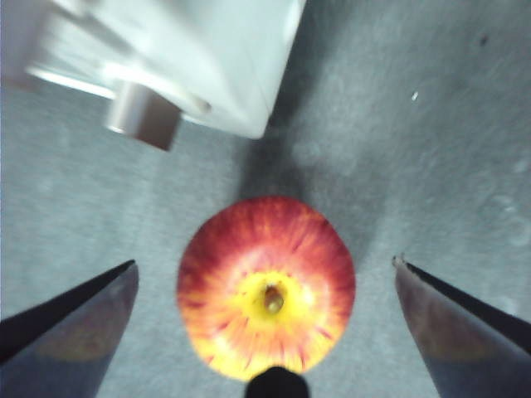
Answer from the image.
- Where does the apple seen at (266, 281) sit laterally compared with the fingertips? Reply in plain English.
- 3 millimeters to the left, approximately.
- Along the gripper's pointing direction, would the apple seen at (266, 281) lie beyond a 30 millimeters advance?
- no
